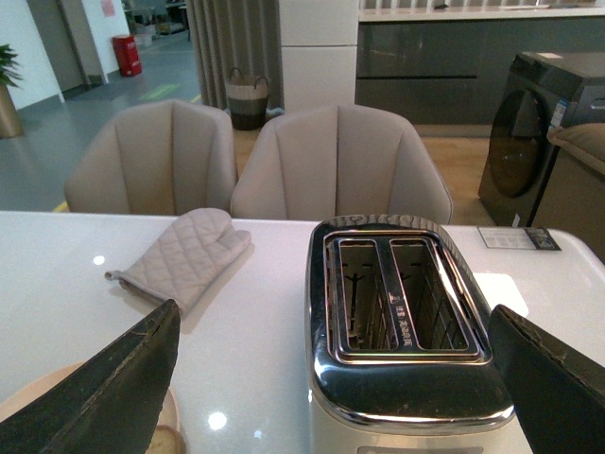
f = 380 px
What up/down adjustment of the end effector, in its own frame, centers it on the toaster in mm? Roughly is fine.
I'd say 148 mm down.
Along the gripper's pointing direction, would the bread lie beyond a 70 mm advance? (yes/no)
Yes.
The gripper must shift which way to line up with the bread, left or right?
My answer: left.
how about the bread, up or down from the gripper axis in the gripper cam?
Head down to aim at the bread.
